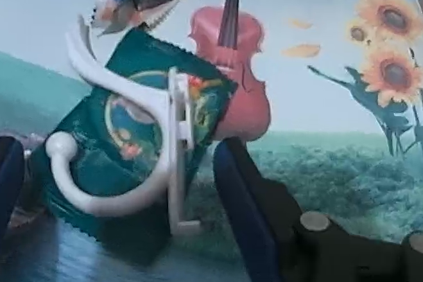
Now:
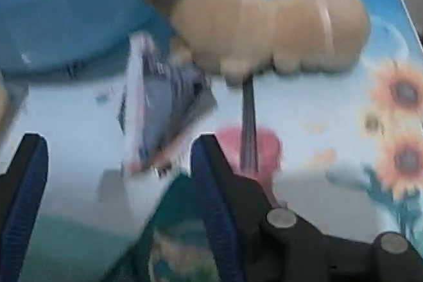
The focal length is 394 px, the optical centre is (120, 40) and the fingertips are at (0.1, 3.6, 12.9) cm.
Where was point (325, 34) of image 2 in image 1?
out of view
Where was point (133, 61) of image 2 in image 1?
out of view
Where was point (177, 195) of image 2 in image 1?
[141, 42]
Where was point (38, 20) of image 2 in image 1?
out of view
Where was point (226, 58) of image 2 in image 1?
out of view
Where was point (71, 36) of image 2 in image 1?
out of view
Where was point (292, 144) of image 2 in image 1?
[274, 33]
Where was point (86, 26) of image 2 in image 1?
out of view
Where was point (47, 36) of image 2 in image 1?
out of view
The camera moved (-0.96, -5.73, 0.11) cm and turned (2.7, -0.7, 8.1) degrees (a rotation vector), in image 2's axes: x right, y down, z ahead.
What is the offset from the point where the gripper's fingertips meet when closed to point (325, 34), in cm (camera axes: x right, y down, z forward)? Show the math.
Match in image 1: out of view, so can't triangulate
Depth by eye ≈ 17.7 cm
Right of the camera ≈ 10.2 cm
Down from the camera ≈ -0.3 cm
From the fingertips = (right, down, depth) - fingertips = (10.2, -0.3, 17.7) - (0.1, 3.6, 12.9) = (10.1, -3.9, 4.8) cm
Would the fingertips close on that exact spot? no
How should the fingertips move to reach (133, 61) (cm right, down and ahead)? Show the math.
Match in image 1: out of view, so can't triangulate
Depth by eye ≈ 17.3 cm
Right of the camera = (x - centre x) · depth / focal length = (133 - 120) · 17.3 / 394 = 0.6 cm
Down from the camera = (y - centre y) · depth / focal length = (61 - 40) · 17.3 / 394 = 0.9 cm
From the fingertips = (right, down, depth) - fingertips = (0.6, 0.9, 17.3) - (0.1, 3.6, 12.9) = (0.5, -2.7, 4.4) cm
Would the fingertips close on that exact spot? no
